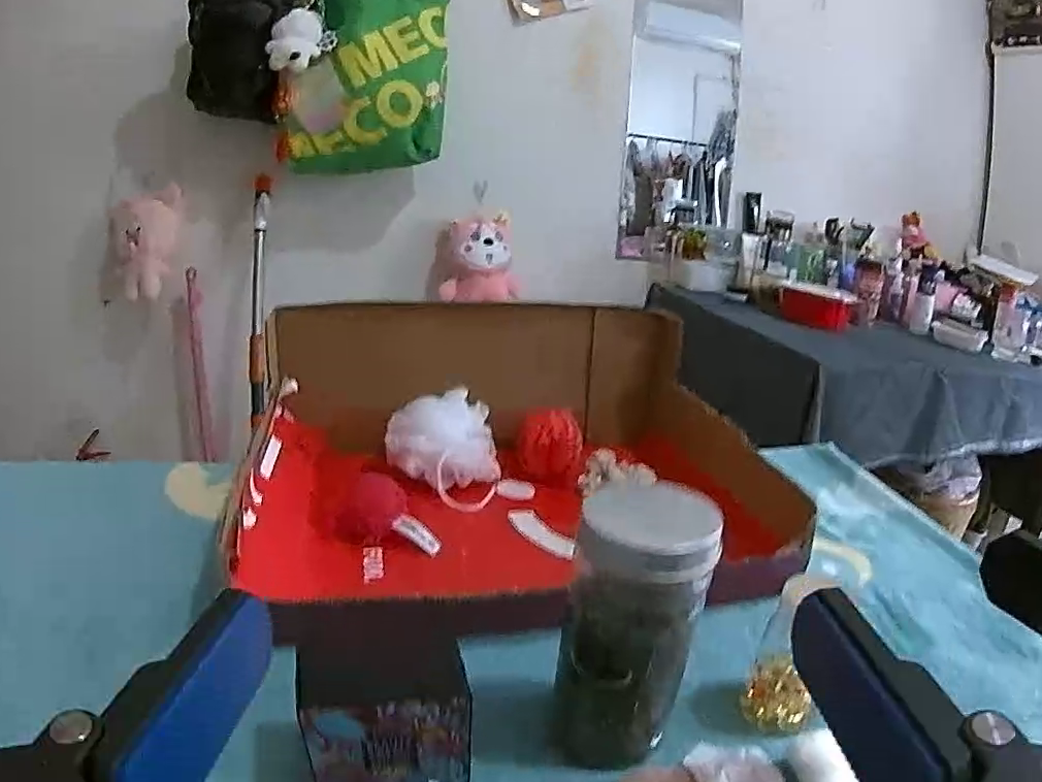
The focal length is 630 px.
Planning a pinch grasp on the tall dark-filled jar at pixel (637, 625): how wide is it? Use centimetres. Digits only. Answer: 5.1
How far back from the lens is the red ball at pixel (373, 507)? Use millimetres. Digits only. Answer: 418
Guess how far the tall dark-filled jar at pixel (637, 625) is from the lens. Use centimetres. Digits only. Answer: 22.8
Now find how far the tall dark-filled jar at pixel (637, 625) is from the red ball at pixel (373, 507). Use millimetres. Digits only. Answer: 240
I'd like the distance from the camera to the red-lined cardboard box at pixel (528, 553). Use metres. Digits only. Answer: 0.422
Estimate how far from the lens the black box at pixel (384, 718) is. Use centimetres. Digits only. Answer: 21.4
